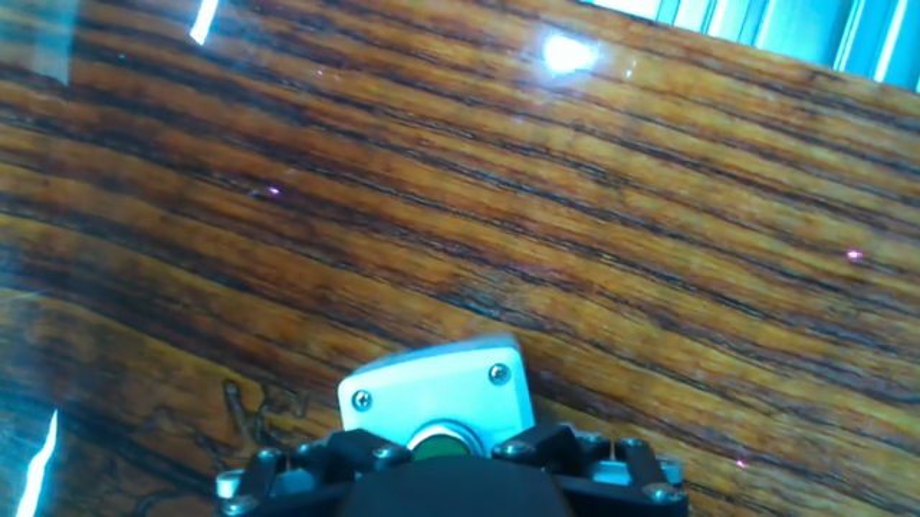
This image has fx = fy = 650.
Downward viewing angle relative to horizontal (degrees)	85
